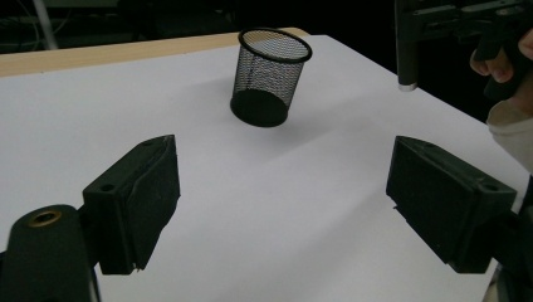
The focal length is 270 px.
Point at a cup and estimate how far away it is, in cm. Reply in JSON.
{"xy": [262, 89], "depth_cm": 32.6}
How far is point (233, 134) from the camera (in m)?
0.34
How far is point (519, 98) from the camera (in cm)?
26.5
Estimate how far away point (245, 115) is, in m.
0.35
